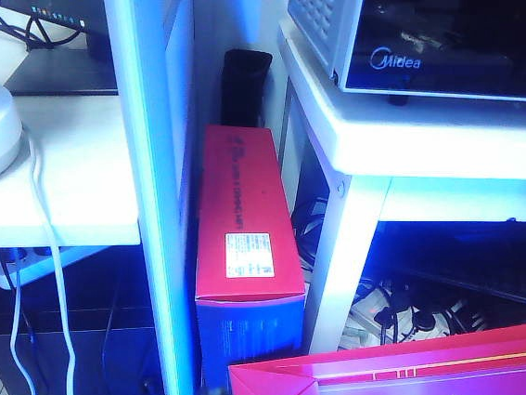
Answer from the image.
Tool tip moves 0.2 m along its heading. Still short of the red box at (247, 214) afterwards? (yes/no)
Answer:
yes
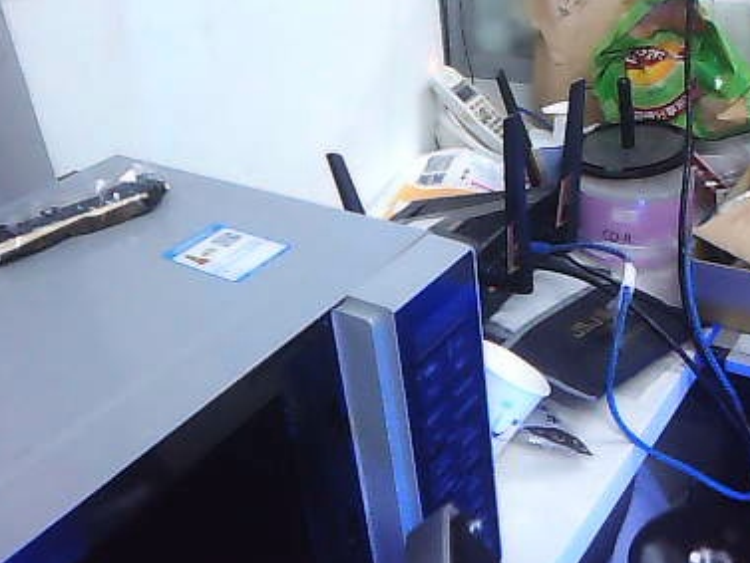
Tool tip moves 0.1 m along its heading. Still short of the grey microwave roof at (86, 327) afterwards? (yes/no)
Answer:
yes
